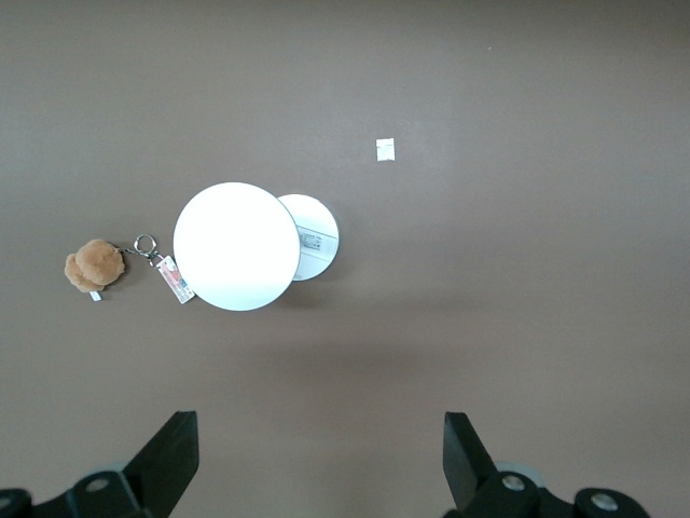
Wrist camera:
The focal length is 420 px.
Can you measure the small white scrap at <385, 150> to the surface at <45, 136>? About 47.7 centimeters apart.
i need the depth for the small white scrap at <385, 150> Around 57.7 centimeters.
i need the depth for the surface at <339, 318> It's about 61.0 centimeters away.
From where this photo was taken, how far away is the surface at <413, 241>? It's about 59.3 centimeters away.
